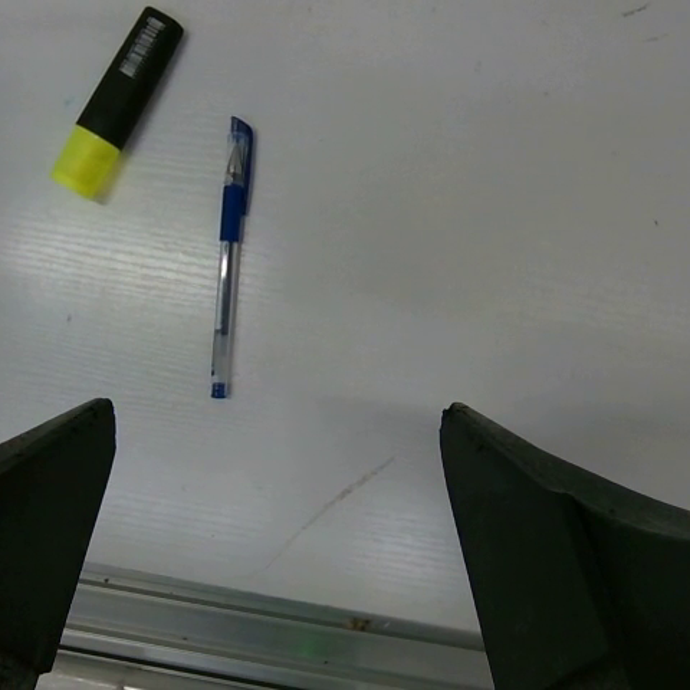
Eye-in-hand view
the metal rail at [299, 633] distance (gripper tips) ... 22.7 cm
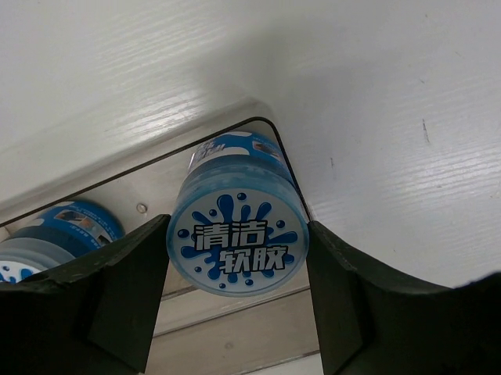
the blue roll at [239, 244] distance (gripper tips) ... 1.9 cm
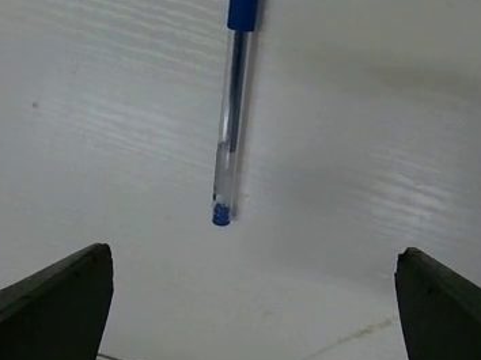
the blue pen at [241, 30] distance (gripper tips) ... 8.9 cm
